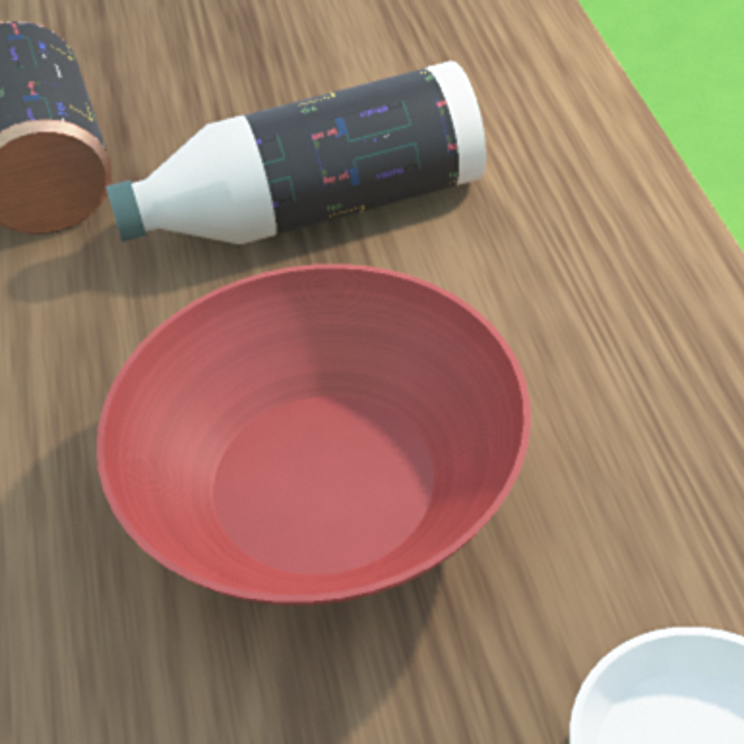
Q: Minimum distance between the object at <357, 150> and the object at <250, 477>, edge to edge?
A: 2.5 in
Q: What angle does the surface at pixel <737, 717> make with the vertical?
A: 90 deg
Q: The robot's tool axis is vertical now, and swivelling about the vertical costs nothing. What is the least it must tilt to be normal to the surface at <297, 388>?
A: 41 deg
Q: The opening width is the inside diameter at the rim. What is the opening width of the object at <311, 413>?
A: 7.0 in
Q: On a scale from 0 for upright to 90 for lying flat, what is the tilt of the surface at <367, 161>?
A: 26 deg
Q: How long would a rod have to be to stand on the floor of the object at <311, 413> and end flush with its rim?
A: 1.8 in
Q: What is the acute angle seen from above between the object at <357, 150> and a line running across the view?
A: 18 deg
